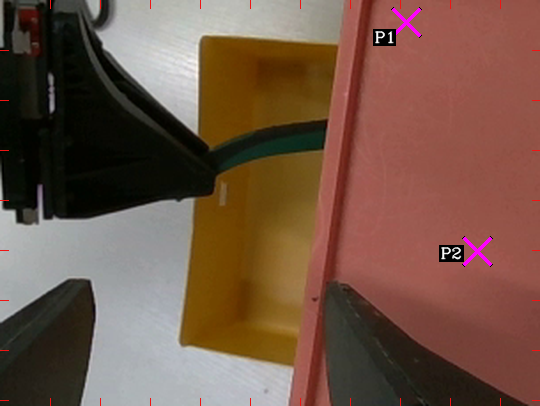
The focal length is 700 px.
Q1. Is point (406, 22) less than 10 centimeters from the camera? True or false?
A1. false

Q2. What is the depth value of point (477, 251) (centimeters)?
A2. 19.4 centimeters

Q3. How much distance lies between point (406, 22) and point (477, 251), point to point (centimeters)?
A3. 6.7 centimeters

